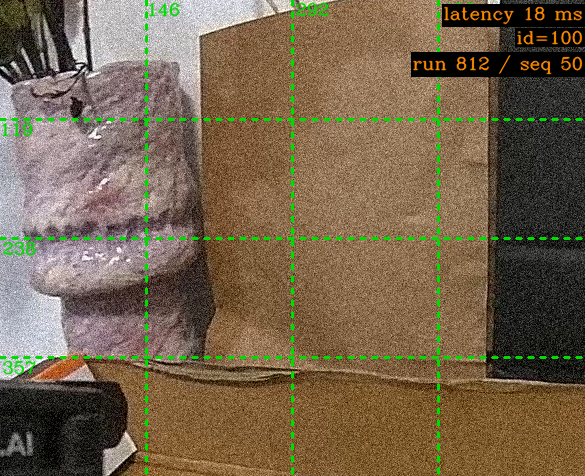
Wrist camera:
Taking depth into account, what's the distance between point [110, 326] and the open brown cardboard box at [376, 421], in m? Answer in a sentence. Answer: The Euclidean distance from point [110, 326] to the open brown cardboard box at [376, 421] measures 0.212 m.
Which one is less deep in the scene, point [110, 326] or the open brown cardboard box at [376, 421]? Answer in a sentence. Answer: Of the two, point [110, 326] and the open brown cardboard box at [376, 421], the one nearest the camera is the open brown cardboard box at [376, 421].
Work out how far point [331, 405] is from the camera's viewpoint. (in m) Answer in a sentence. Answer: The estimated depth of point [331, 405] from the camera is 0.305 m.
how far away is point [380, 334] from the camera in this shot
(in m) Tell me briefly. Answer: In camera coordinates, point [380, 334] has a depth of 0.358 m.
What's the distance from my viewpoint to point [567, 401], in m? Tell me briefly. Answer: Point [567, 401] has a depth from the camera of 0.257 m.
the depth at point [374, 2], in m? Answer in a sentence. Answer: The estimated depth of point [374, 2] from the camera is 0.353 m.
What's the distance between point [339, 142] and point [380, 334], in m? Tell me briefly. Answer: The distance separating point [339, 142] and point [380, 334] is roughly 0.114 m.
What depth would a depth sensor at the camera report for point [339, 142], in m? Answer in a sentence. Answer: From the viewpoint of this photo, point [339, 142] is 0.367 m away.
